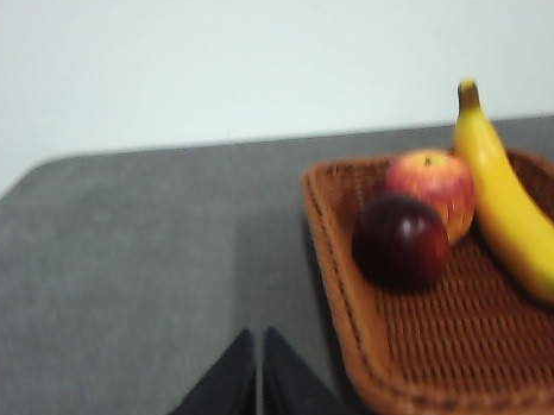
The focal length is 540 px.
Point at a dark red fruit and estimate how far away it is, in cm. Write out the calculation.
Pixel: (400, 246)
Edge pixels: (355, 233), (448, 249)
Span in the image = √((448 - 355)² + (249 - 233)²) = 94 px
Physical span ≈ 6.1 cm
Depth = focal length × physical span / span in the image = 540 × 6.1 / 94 = 35.0 cm
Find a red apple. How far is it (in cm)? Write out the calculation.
Pixel: (432, 175)
Edge pixels: (400, 155), (472, 215)
Span in the image = √((472 - 400)² + (215 - 155)²) = 94 px
Physical span ≈ 6.9 cm
Depth = focal length × physical span / span in the image = 540 × 6.9 / 94 = 39.6 cm
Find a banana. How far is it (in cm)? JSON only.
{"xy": [551, 266], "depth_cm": 32.2}
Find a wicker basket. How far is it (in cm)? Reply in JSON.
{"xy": [484, 375], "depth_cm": 29.6}
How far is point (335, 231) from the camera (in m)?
0.37
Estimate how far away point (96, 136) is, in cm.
71.6
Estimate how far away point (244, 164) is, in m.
0.65
